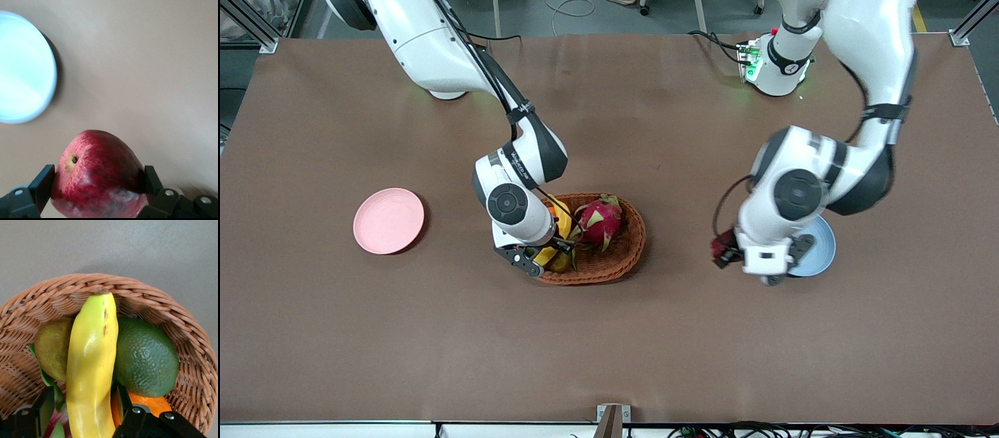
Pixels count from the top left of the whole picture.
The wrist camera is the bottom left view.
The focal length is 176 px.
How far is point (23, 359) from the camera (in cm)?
21.4
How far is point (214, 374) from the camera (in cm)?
15.8
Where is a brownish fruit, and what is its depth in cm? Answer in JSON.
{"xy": [52, 347], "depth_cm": 16.2}
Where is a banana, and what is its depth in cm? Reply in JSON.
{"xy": [90, 352], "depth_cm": 12.8}
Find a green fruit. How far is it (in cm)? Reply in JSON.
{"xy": [146, 356], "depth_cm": 14.8}
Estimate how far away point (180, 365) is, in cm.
18.2
